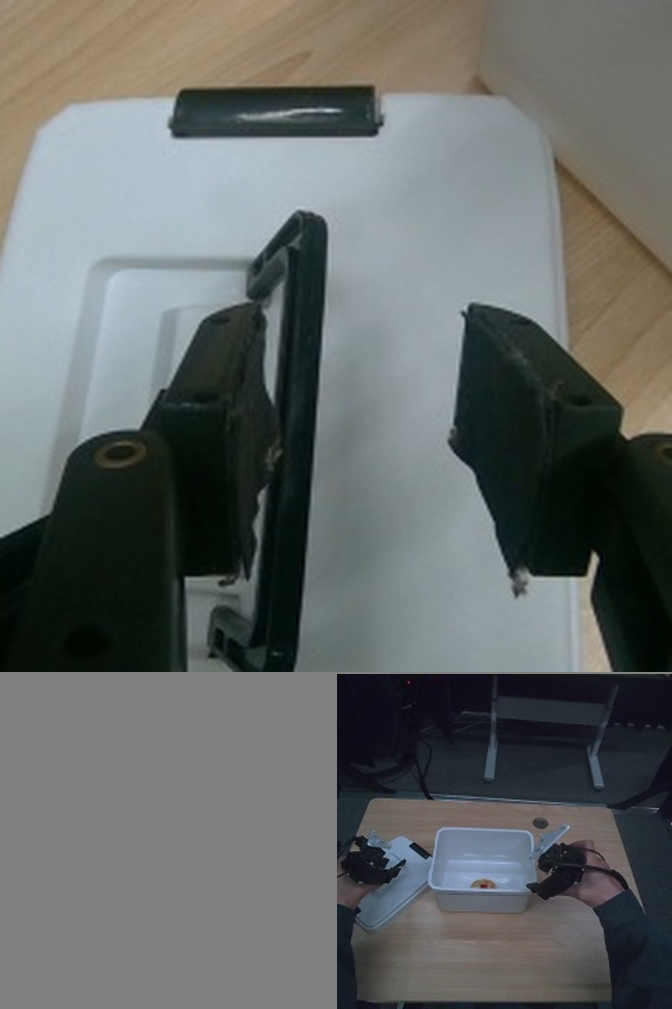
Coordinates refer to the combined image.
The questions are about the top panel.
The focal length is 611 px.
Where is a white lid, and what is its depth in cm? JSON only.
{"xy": [138, 211], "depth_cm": 19.6}
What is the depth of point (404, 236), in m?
0.18
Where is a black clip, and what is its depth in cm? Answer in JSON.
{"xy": [275, 107], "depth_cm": 19.7}
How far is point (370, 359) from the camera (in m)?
0.17
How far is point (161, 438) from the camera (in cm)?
7.5
